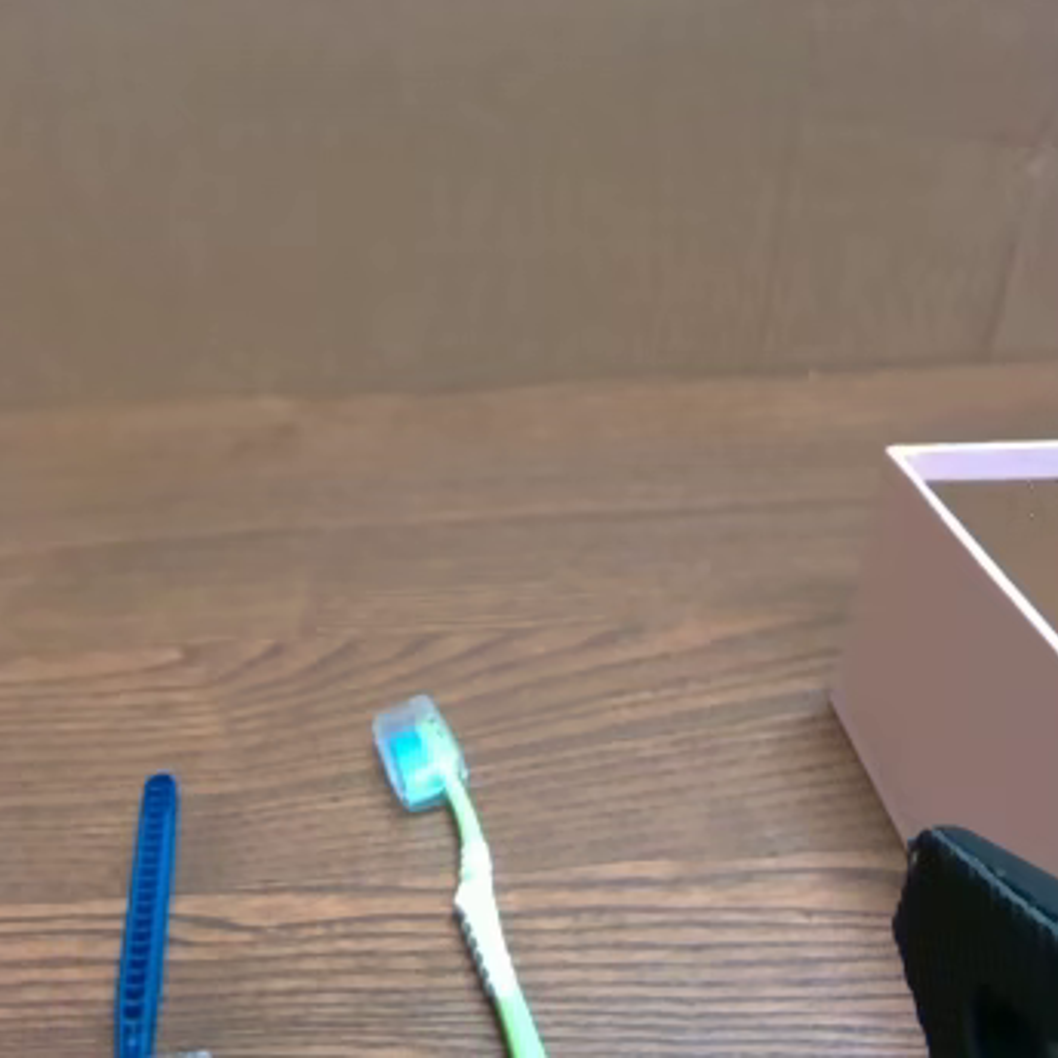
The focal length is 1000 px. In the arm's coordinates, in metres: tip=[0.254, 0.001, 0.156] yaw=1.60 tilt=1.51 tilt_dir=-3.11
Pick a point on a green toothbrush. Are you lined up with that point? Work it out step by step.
Green toothbrush: at (478, 905)
Spot straight below the gripper: below the picture
Gap right in the picture ≈ 0.013 m
Gap up in the picture ≈ 0.123 m
Picture right, in the arm's axes = (cos(yaw), sin(yaw)) = (cos(1.60), sin(1.60)) = (-0.029, 1.000)
Picture up, in the arm's axes = (-sin(yaw), cos(yaw)) = (-1.000, -0.029)
Move = gap right × picture right + gap up × picture up = 0.013 × (-0.029, 1.000) + 0.123 × (-1.000, -0.029) = (-0.123, 0.009) m
Target = tip + move = (0.254, 0.001) + (-0.123, 0.009) = (0.131, 0.010) m
Length of the move = √((-0.123)² + 0.009²) = 0.123 m
Lined up (within 0.02 m)? 0.123 ≥ 0.02, so no
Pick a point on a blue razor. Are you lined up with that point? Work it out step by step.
Blue razor: at (149, 905)
Spot straight below the gripper: below the picture
Gap right in the picture ≈ -0.080 m
Gap up in the picture ≈ 0.123 m
Picture right, in the arm's axes = (cos(yaw), sin(yaw)) = (cos(1.60), sin(1.60)) = (-0.029, 1.000)
Picture up, in the arm's axes = (-sin(yaw), cos(yaw)) = (-1.000, -0.029)
Move = gap right × picture right + gap up × picture up = -0.080 × (-0.029, 1.000) + 0.123 × (-1.000, -0.029) = (-0.121, -0.084) m
Target = tip + move = (0.254, 0.001) + (-0.121, -0.084) = (0.133, -0.083) m
Length of the move = √((-0.121)² + (-0.084)²) = 0.147 m
Lined up (within 0.02 m)? 0.147 ≥ 0.02, so no
